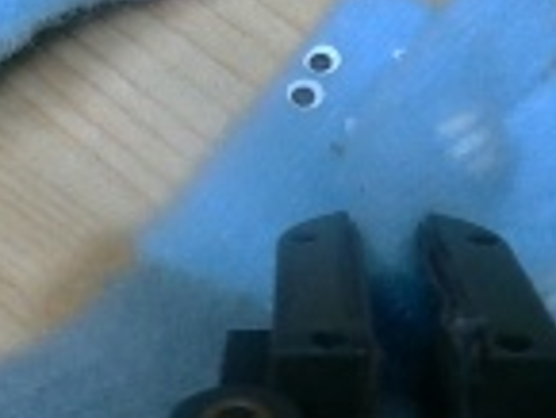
1. Range to point (419, 308)? Roughly is fine.
The depth of point (419, 308) is 4 inches.
2. What's the distance from my viewpoint to point (496, 212)? Roughly is fine.
The z-distance from the camera to point (496, 212) is 4 inches.
3. From where this photo was taken, how far away is point (393, 116)? Roughly is fine.
The depth at point (393, 116) is 4 inches.
4. Roughly how far is point (496, 212) from point (320, 113) in the actual scene? Roughly is fine.
As the crow flies, point (496, 212) to point (320, 113) is 1 inch.
5. Quick one: point (320, 113) or point (178, 63), which is farther out from the camera?
Between point (178, 63) and point (320, 113), the more distant from the lens is point (178, 63).
6. How far is point (212, 136) from where the picture was taken? Roughly is fine.
As far as I can tell, point (212, 136) is 5 inches from the camera.
7. Tell me how far into the scene point (523, 281) sits, measured from the camera. Roughly is fine.
Point (523, 281) appears at a camera distance of 3 inches.
